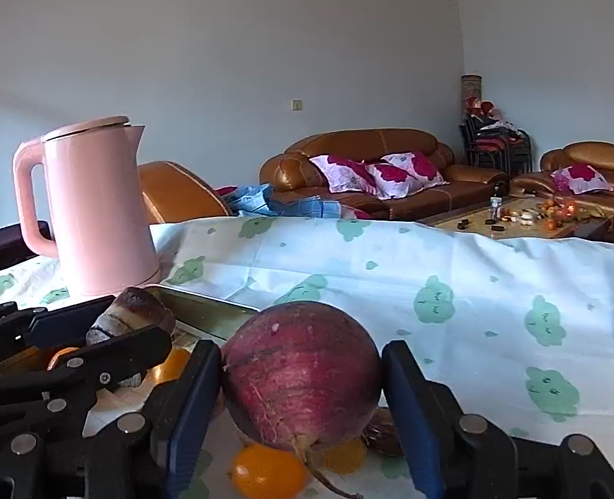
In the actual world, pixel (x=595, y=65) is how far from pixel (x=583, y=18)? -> 0.54 m
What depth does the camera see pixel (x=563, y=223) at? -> 1.67 m
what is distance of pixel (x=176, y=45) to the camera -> 2.31 m
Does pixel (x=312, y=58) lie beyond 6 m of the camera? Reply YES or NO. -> NO
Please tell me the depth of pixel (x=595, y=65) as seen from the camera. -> 2.73 m
